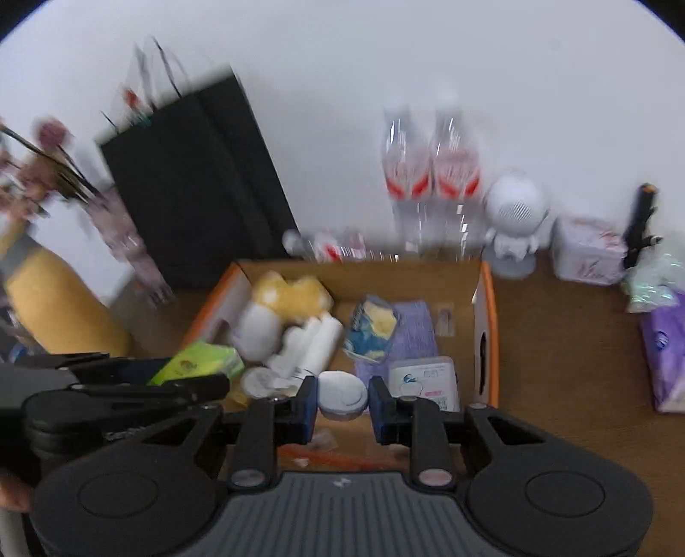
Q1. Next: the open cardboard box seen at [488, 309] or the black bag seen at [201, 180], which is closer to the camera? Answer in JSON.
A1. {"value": "open cardboard box"}

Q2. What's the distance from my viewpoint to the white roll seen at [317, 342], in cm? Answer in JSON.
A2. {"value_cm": 35.8}

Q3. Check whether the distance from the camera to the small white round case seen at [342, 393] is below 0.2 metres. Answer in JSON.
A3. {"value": true}

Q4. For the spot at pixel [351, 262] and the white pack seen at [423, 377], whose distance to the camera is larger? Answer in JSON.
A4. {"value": "spot at pixel [351, 262]"}

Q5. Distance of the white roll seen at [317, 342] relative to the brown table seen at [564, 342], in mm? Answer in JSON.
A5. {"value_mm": 294}

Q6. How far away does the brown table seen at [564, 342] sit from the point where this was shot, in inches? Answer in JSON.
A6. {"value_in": 12.1}

